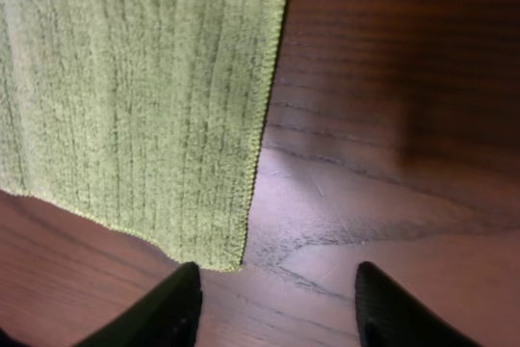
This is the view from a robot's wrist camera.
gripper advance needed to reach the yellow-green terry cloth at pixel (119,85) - 74 mm
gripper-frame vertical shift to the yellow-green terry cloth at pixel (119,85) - up 48 mm
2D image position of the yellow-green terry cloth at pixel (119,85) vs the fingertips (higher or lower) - higher
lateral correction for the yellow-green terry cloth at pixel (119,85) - left
